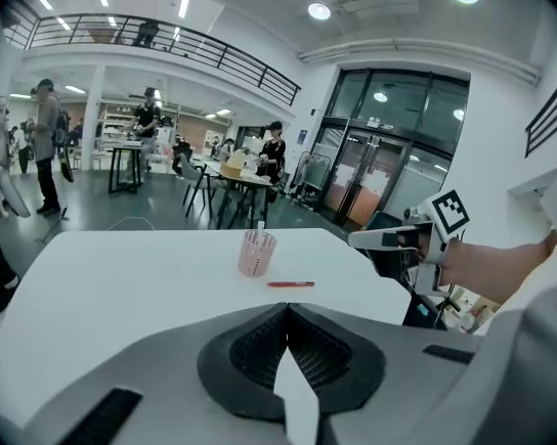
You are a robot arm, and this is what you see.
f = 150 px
depth to pixel (x=258, y=214) - 2.45 meters
depth of pixel (x=356, y=99) - 3.42 meters
pixel (x=215, y=199) depth (from camera) - 2.84 meters
pixel (x=208, y=137) depth value - 5.37 meters
pixel (x=219, y=235)/pixel (x=418, y=232) farther from lens - Pixel (x=219, y=235)
pixel (x=332, y=136) camera depth - 4.08 meters
